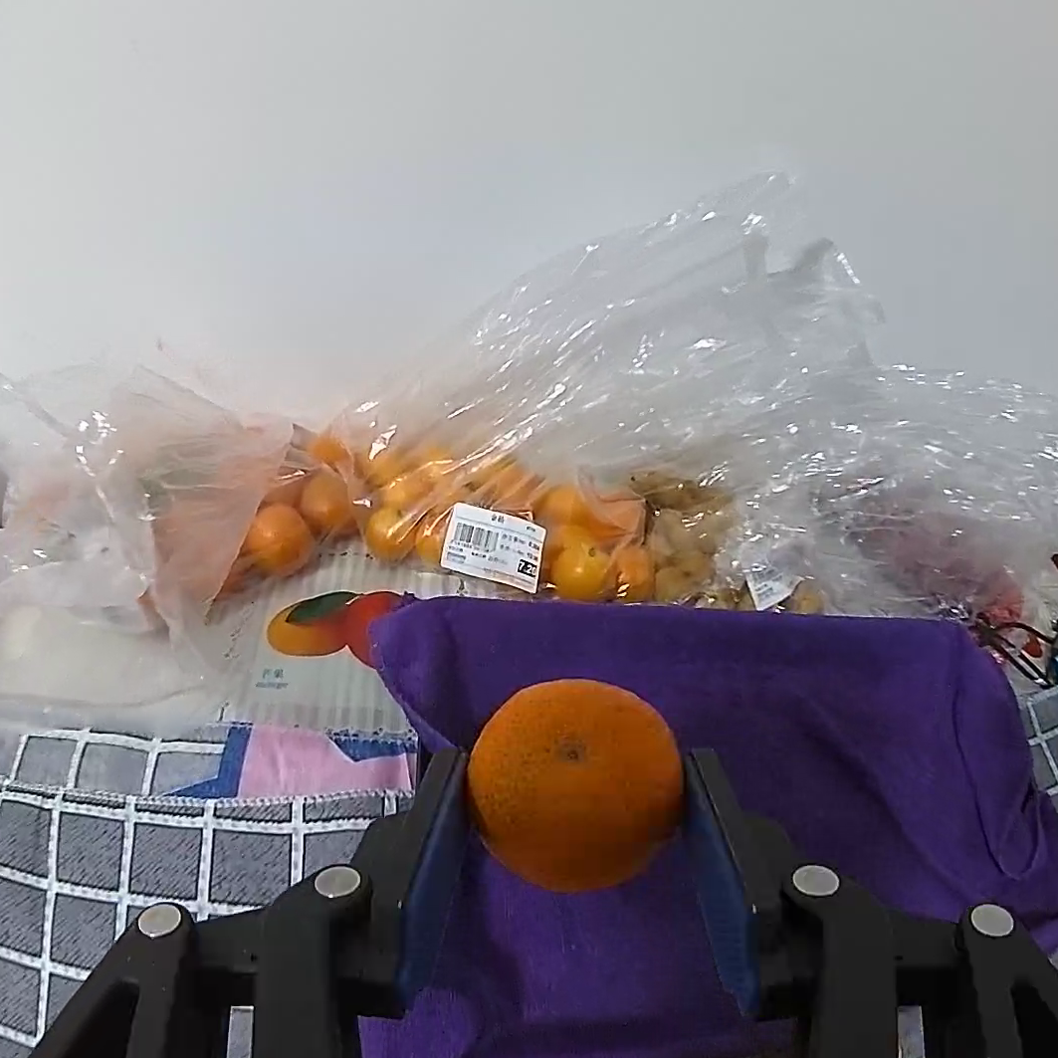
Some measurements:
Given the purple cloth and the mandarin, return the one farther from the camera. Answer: The purple cloth.
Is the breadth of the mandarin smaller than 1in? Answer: No
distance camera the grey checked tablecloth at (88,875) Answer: It's about 7.4in away.
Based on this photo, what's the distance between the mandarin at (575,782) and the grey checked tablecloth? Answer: Roughly 9.8in in a straight line.
